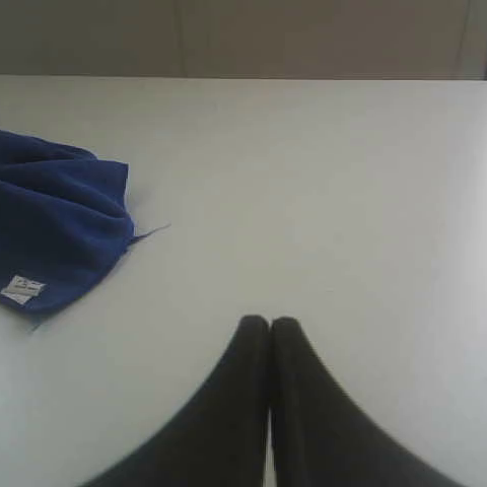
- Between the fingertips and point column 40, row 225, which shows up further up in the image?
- point column 40, row 225
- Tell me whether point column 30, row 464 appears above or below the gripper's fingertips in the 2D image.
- below
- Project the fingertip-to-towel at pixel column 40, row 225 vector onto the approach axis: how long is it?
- approximately 25.1 cm
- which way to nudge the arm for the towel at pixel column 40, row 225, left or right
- left
